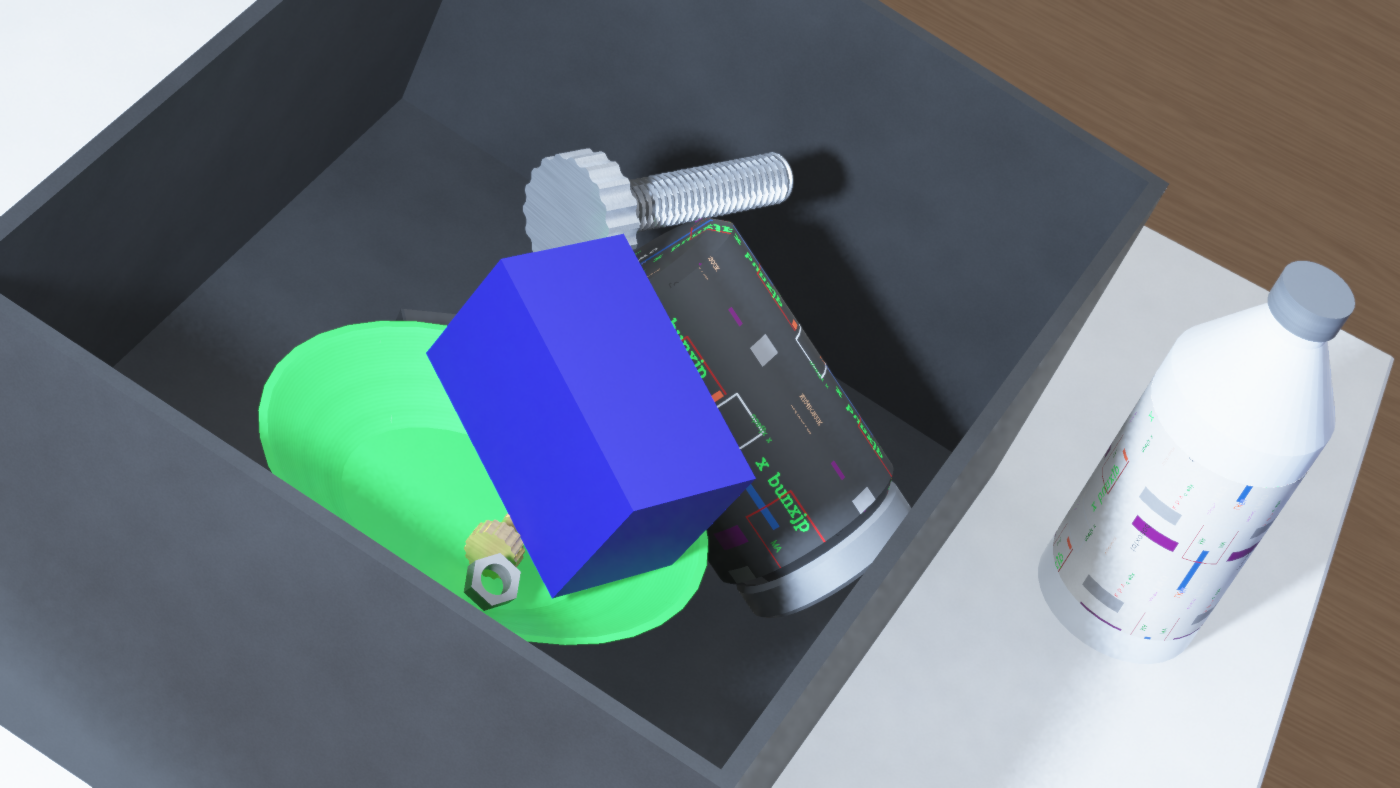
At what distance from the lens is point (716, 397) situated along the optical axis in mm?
1405

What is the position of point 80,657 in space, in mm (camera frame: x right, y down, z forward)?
(-206, 88, 1289)

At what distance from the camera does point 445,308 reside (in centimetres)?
154.6

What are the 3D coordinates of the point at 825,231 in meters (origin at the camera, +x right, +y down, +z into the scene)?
(0.051, -0.066, 1.564)

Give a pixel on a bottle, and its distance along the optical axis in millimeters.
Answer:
(1199, 472), 1480 millimeters

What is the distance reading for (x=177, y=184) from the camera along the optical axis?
4.562 feet

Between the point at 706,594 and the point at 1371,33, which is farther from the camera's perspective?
the point at 1371,33

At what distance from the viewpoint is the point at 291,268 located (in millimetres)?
1530

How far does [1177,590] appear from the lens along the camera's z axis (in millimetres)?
1521

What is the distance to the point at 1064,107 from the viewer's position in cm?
322.6

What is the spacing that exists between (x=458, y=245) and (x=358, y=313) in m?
0.067

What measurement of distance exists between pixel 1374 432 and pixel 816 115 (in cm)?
162.0

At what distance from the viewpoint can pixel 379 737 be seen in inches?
49.04

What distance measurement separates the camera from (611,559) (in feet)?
4.239

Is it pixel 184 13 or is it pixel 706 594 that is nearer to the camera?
pixel 706 594

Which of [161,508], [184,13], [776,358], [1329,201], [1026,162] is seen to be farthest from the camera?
[1329,201]

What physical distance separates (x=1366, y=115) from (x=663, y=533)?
2186mm

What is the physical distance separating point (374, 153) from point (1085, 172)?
301mm

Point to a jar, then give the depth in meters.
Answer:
[777, 425], 1.411 meters
